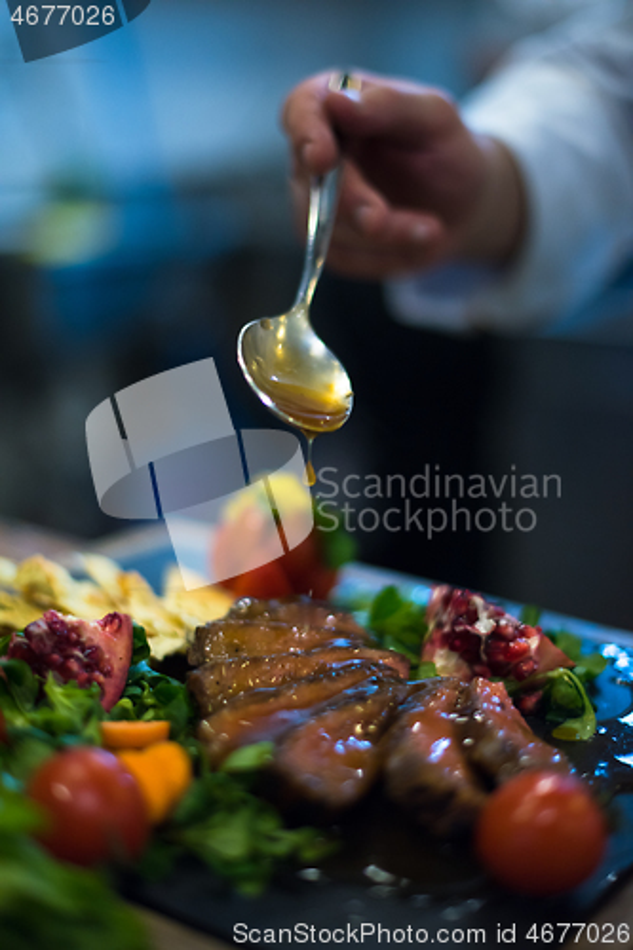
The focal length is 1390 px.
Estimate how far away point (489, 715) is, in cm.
48.4
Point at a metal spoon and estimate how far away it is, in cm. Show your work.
Pixel: (295, 341)
Endpoints: (291, 424), (341, 75)
Apparent size = √((341 − 291)² + (424 − 75)²) = 353 px
Physical size ≈ 14.5 cm
Distance = focal length × physical size / apparent size = 1390 × 14.5 / 353 = 57.1 cm
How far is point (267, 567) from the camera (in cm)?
66.1
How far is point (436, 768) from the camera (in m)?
0.462
